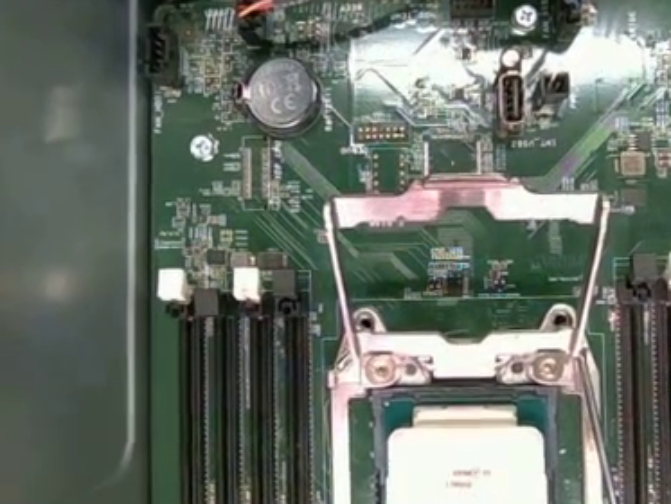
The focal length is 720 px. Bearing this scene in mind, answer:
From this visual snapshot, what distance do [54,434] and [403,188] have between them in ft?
0.358

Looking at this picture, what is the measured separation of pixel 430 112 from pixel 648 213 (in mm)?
69

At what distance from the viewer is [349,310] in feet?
0.621

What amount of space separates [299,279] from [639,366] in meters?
0.099

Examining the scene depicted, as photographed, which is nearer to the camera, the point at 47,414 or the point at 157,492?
the point at 47,414

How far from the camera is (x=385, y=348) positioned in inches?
7.84

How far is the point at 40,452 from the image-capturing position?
16.5 cm

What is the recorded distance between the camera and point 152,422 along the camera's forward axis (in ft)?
0.695

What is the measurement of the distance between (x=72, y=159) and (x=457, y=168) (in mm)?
101

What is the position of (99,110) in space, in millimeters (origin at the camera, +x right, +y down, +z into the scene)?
(-61, -37, 195)

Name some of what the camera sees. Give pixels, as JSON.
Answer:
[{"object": "cpu cover", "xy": [468, 198]}]

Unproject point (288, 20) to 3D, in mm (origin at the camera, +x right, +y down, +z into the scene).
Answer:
(-13, -68, 213)

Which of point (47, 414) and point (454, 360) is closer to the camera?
point (47, 414)

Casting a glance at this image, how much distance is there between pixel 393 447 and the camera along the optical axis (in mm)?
194

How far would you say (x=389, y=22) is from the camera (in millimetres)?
208

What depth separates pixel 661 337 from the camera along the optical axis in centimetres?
18.9

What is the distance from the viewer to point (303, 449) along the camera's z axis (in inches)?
8.00
